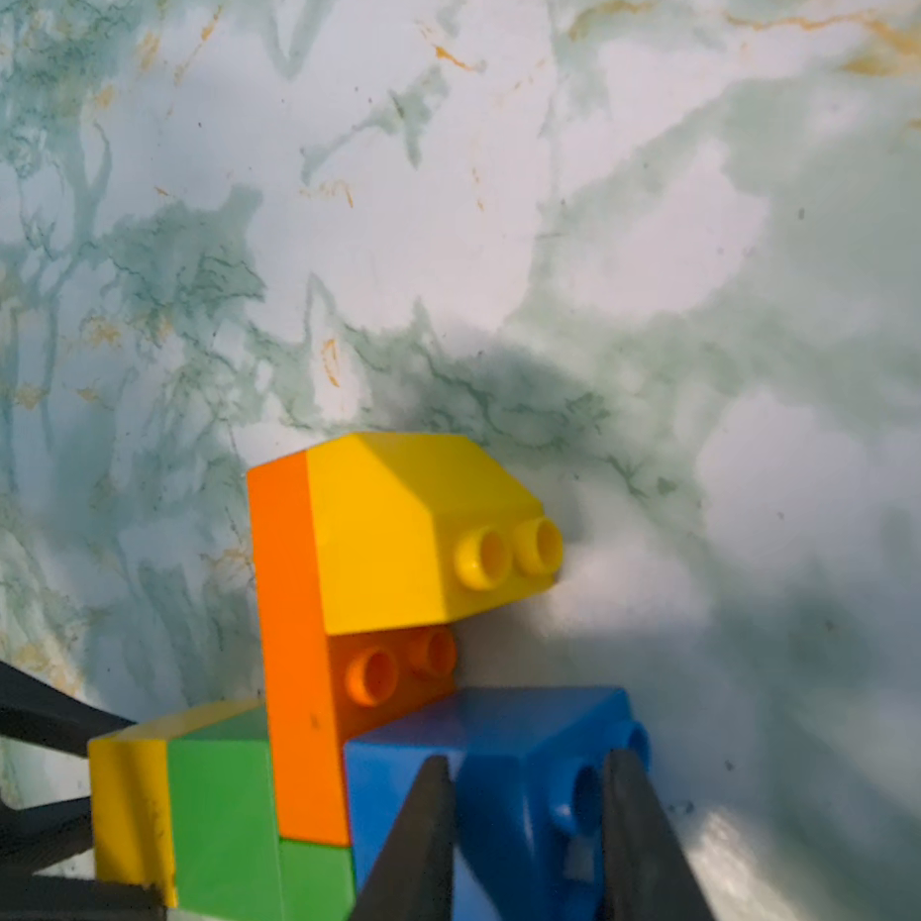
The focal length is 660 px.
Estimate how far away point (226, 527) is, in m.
0.18
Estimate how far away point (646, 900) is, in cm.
6.7
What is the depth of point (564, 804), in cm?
8.6
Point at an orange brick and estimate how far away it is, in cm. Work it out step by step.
Position in the image: (345, 684)
Opposite edges: (264, 654), (453, 638)
Span in the image = √((453 - 264)² + (654 - 638)²) = 190 px
Actual span ≈ 3.4 cm
Depth = focal length × actual span / span in the image = 660 × 3.4 / 190 = 11.8 cm
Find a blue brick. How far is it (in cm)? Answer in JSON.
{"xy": [523, 742], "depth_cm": 9.0}
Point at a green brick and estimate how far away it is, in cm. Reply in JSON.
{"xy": [226, 841], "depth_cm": 12.5}
